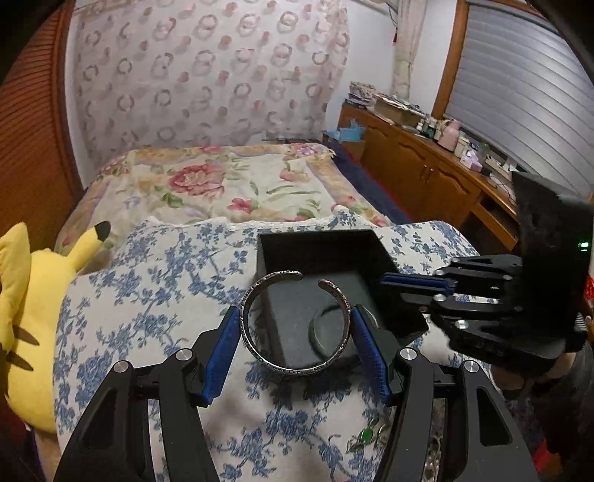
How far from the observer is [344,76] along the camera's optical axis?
162.6 centimetres

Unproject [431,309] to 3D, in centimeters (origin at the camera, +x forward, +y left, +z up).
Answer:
(12.7, -8.7, -3.7)

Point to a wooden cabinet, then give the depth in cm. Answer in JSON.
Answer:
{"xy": [420, 174], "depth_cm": 131.2}

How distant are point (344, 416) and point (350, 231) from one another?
0.598 ft

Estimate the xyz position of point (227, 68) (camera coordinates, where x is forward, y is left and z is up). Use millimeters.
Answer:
(1276, 537, 1428)

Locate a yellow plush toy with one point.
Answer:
[26, 304]

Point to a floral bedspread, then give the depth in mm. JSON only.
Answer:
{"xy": [230, 182], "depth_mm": 909}

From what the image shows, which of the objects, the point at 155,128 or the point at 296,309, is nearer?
the point at 296,309

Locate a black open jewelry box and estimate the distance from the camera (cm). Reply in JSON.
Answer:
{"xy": [319, 245], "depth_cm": 23.7}

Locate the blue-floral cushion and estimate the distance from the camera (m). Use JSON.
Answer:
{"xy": [156, 304], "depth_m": 0.200}

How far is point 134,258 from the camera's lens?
0.456 meters

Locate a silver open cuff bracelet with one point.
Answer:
[260,356]

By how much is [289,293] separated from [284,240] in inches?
2.18

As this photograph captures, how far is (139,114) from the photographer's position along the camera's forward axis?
4.017 ft

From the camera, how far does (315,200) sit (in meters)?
0.887

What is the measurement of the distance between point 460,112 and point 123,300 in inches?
84.51

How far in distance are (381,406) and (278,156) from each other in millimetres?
1190

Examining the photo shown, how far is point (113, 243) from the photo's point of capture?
525mm

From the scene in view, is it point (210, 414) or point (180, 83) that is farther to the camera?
point (180, 83)

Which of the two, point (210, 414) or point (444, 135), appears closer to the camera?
point (210, 414)

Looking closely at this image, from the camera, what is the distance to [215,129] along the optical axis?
1625 millimetres

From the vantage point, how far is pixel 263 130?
1.800 m

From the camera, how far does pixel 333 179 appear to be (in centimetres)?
105.0
